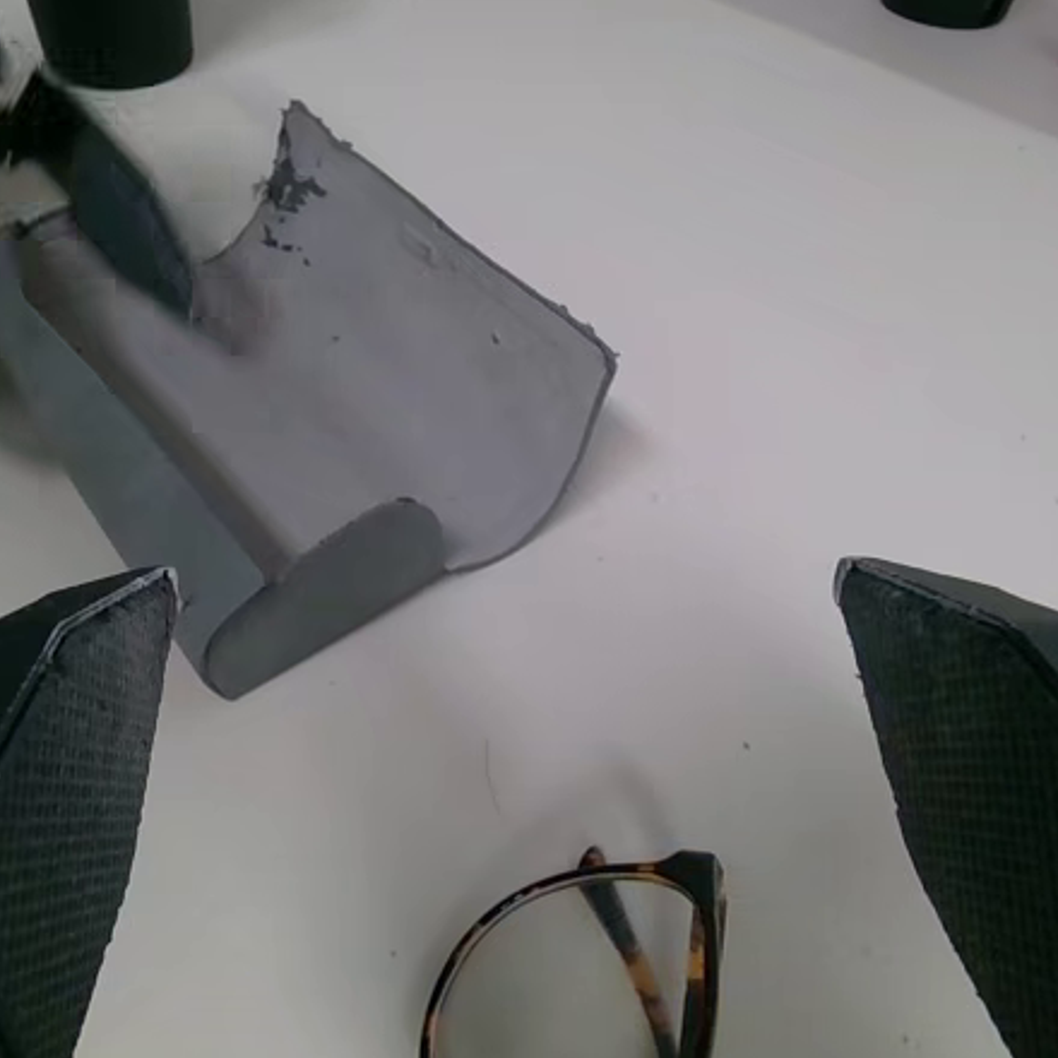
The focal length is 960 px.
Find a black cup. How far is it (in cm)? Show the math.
Location: (116, 30)
Edge pixels: (37, 30), (191, 30)
Size in pixels = 191 - 37 = 154 px
Physical size ≈ 5.8 cm
Distance = focal length · physical size / size in pixels = 960 · 5.8 / 154 = 36.2 cm
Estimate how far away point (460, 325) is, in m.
0.244
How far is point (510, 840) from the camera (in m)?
0.173
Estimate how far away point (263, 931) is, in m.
0.160
